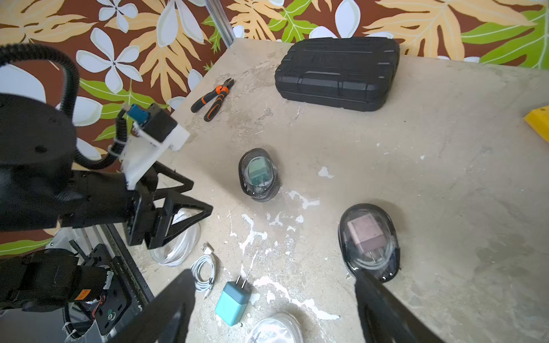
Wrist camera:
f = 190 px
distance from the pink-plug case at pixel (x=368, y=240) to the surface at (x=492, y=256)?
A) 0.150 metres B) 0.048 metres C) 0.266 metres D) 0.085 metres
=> A) 0.150 metres
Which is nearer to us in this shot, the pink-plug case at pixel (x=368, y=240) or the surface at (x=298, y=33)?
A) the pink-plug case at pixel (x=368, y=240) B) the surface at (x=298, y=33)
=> A) the pink-plug case at pixel (x=368, y=240)
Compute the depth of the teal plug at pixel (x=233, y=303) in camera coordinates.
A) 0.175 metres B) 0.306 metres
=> B) 0.306 metres
